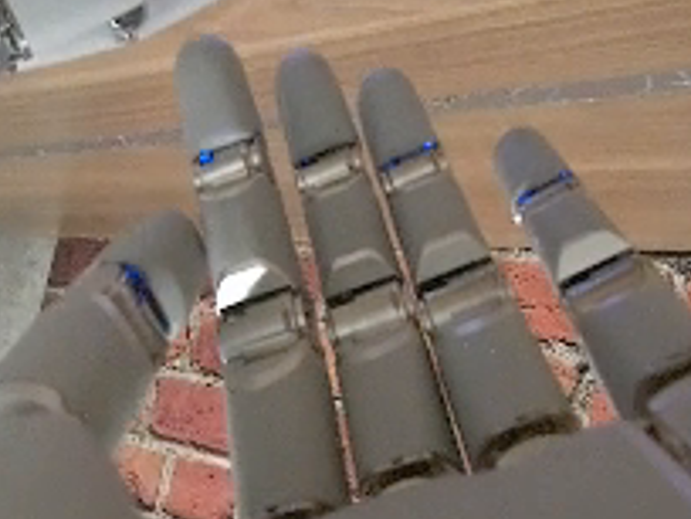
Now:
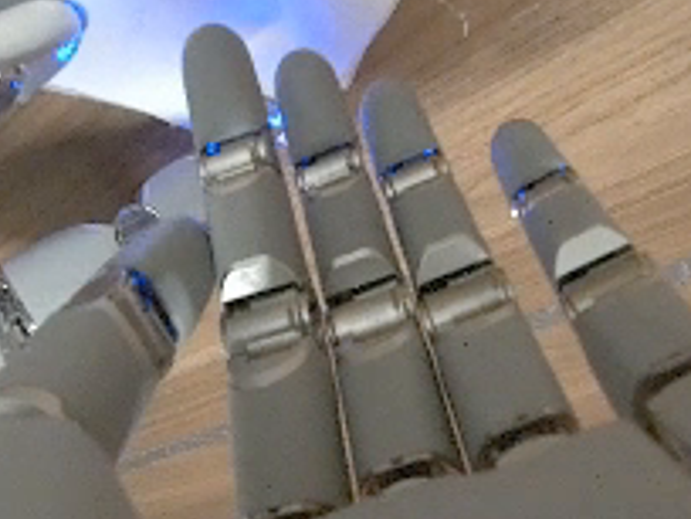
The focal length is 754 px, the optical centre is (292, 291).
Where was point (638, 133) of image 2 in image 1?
out of view
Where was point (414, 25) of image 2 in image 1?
out of view
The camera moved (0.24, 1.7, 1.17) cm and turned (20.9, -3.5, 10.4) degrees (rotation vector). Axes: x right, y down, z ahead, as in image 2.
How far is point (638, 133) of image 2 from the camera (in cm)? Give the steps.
Same point in image 1: out of view, so can't triangulate
Depth by eye ≈ 24.0 cm
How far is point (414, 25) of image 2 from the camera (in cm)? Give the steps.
Same point in image 1: out of view, so can't triangulate
Depth by eye ≈ 20.4 cm
